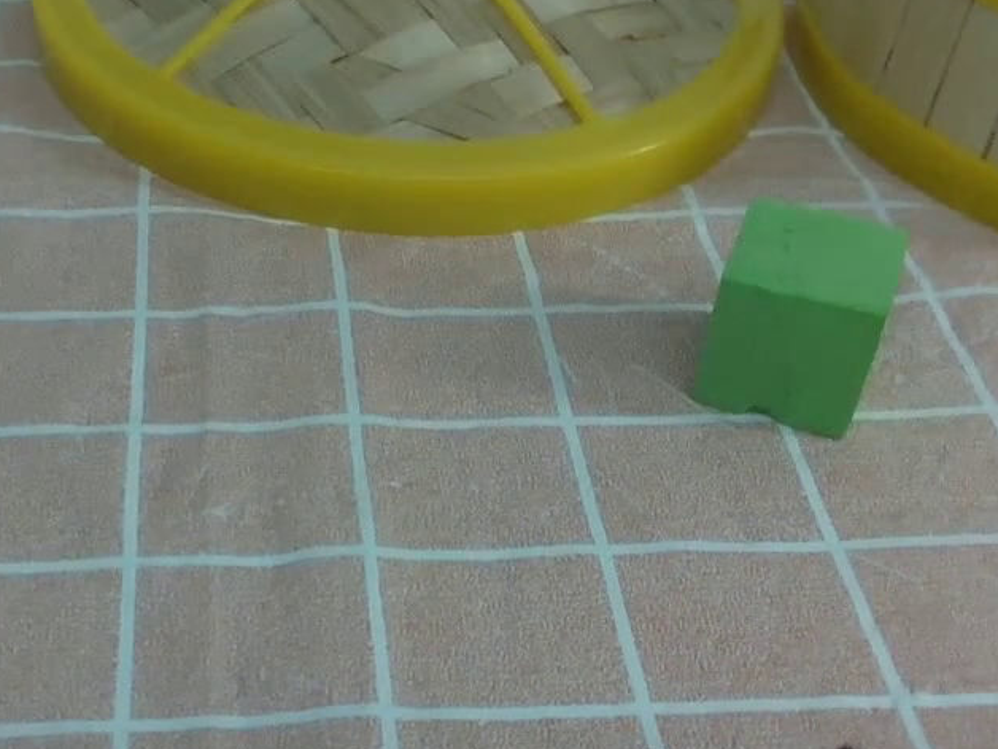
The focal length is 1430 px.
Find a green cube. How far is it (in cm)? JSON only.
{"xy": [798, 320], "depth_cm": 29.7}
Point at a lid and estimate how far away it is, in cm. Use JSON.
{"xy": [409, 42], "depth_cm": 37.6}
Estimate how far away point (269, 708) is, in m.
0.254
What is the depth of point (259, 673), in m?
0.259
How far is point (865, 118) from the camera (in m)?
0.391
